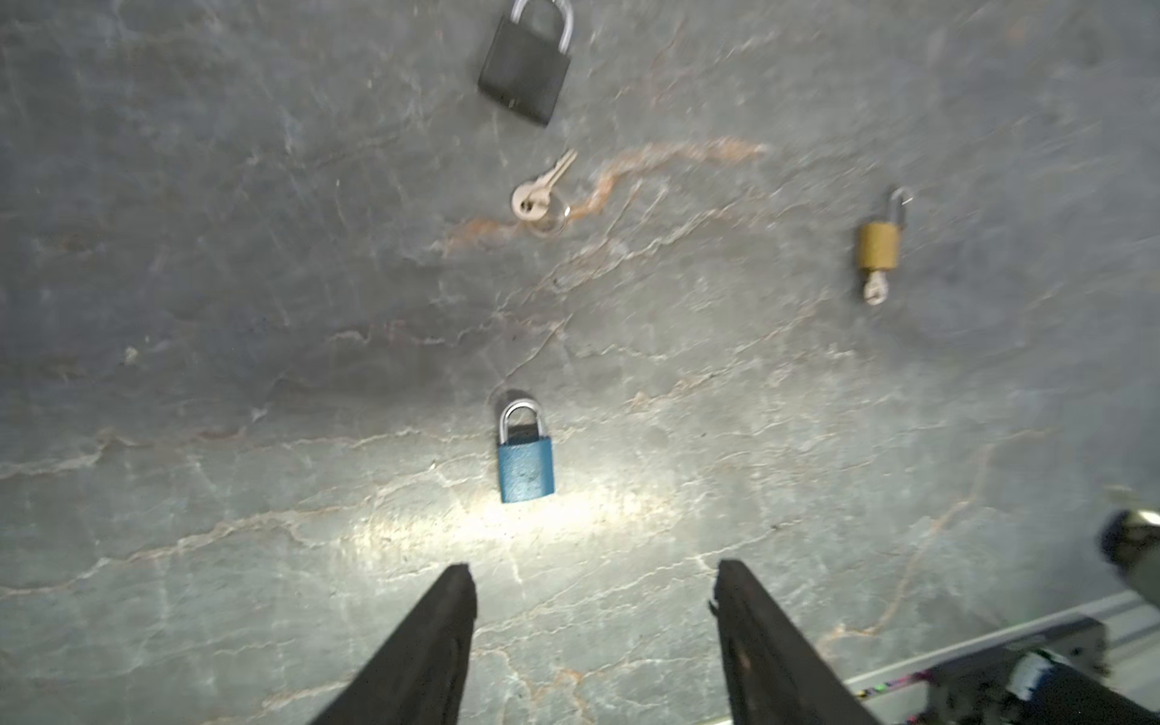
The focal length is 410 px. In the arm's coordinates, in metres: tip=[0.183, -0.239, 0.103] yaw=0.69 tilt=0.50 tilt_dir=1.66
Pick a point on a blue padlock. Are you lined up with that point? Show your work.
Blue padlock: at (525, 457)
Going straight down, the gripper lands at: (522, 465)
Offset right in the picture ≈ 0.003 m
Offset up in the picture ≈ 0.003 m
Picture right, in the arm's axes = (cos(yaw), sin(yaw)) = (cos(0.69), sin(0.69)) = (0.771, 0.637)
Picture up, in the arm's axes = (-sin(yaw), cos(yaw)) = (-0.637, 0.771)
Move = offset right * picture right + offset up * picture up = 0.003 * (0.771, 0.637) + 0.003 * (-0.637, 0.771) = (0.000, 0.004) m
Goal = tip + move = (0.183, -0.239) + (0.000, 0.004) = (0.183, -0.235) m
Length of the move = sqrt(0.000^2 + 0.004^2) = 0.004 m
Lined up (within 0.02 m)? 0.004 < 0.02, so yes
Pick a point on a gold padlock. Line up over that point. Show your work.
Gold padlock: at (879, 237)
Going straight down, the gripper lands at: (522, 465)
Offset right in the picture ≈ 0.207 m
Offset up in the picture ≈ 0.106 m
Picture right, in the arm's axes = (cos(yaw), sin(yaw)) = (cos(0.69), sin(0.69)) = (0.771, 0.637)
Picture up, in the arm's axes = (-sin(yaw), cos(yaw)) = (-0.637, 0.771)
Move = offset right * picture right + offset up * picture up = 0.207 * (0.771, 0.637) + 0.106 * (-0.637, 0.771) = (0.092, 0.214) m
Goal = tip + move = (0.183, -0.239) + (0.092, 0.214) = (0.275, -0.025) m
Length of the move = sqrt(0.092^2 + 0.214^2) = 0.233 m
Lined up before the move (within 0.02 m)? 0.233 >= 0.02, so no
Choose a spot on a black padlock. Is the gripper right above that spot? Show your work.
Black padlock: at (525, 66)
Going straight down, the gripper lands at: (522, 465)
Offset right in the picture ≈ 0.003 m
Offset up in the picture ≈ 0.161 m
Picture right, in the arm's axes = (cos(yaw), sin(yaw)) = (cos(0.69), sin(0.69)) = (0.771, 0.637)
Picture up, in the arm's axes = (-sin(yaw), cos(yaw)) = (-0.637, 0.771)
Move = offset right * picture right + offset up * picture up = 0.003 * (0.771, 0.637) + 0.161 * (-0.637, 0.771) = (-0.100, 0.126) m
Goal = tip + move = (0.183, -0.239) + (-0.100, 0.126) = (0.083, -0.113) m
Length of the move = sqrt((-0.100)^2 + 0.126^2) = 0.161 m
Lined up (within 0.02 m)? 0.161 >= 0.02, so no
